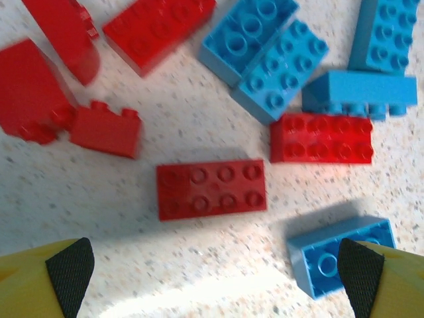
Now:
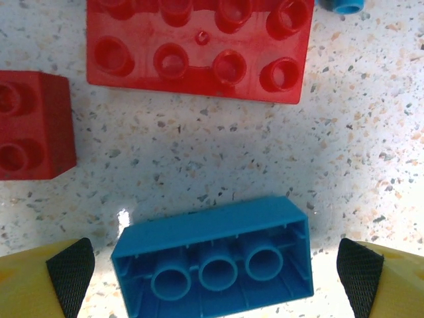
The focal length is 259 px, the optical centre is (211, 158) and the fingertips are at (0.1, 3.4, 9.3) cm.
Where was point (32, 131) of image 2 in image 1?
[258, 187]
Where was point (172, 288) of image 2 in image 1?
[326, 269]
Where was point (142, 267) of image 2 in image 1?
[313, 256]
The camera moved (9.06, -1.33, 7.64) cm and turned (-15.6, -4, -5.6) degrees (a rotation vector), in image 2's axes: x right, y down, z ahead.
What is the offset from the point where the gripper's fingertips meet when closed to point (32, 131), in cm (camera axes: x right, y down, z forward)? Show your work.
Same point in image 1: (258, 187)
Lens distortion: small
Without the rotation = (258, 187) rotated by (15.6, 4, 5.6) degrees = (278, 121)
Disparity in x = 278 - 32 = 246 px
Pixels from centre = 278 - 211 = 67 px
Depth = (focal length * move right - pixels from centre * move ahead) / disparity = (259 * 9.06 - 67 * 7.64) / 246 = (2346.54 - 511.88) / 246 = 1834.66 / 246 = 7.5 cm
Right of the camera = (x - centre x) * depth / focal length = (32 - 211) * 7.5 / 259 = -5.2 cm
Down from the camera = (y - centre y) * depth / focal length = (131 - 158) * 7.5 / 259 = -0.8 cm
Offset = (right, down, depth) - fingertips = (-5.2, -0.8, 7.5) - (0.1, 3.4, 9.3) = (-5.3, -4.2, -1.8) cm
Would closing now pinch that exact spot? no
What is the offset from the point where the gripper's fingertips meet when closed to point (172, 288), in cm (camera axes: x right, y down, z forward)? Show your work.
Same point in image 1: (326, 269)
Lens distortion: small
Without the rotation = (326, 269) rotated by (15.6, 4, 5.6) degrees = (330, 205)
Disparity in x = 330 - 172 = 158 px
Pixels from centre = 330 - 211 = 119 px
Depth = (focal length * move right - pixels from centre * move ahead) / disparity = (259 * 9.06 - 119 * 7.64) / 158 = (2346.54 - 909.16) / 158 = 1437.38 / 158 = 9.1 cm
Right of the camera = (x - centre x) * depth / focal length = (172 - 211) * 9.1 / 259 = -1.4 cm
Down from the camera = (y - centre y) * depth / focal length = (288 - 158) * 9.1 / 259 = 4.6 cm
Offset = (right, down, depth) - fingertips = (-1.4, 4.6, 9.1) - (0.1, 3.4, 9.3) = (-1.5, 1.2, -0.2) cm
Would closing now pinch that exact spot? yes
